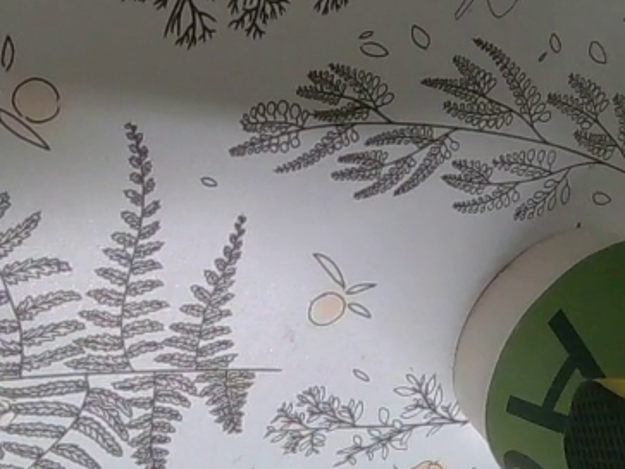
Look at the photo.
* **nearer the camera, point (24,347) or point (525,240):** Point (24,347).
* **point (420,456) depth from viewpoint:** 0.178 m.
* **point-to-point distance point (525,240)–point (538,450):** 0.047 m.
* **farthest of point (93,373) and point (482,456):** Point (482,456).
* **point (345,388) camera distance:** 0.156 m.
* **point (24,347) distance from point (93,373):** 0.014 m.
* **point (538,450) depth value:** 0.145 m.
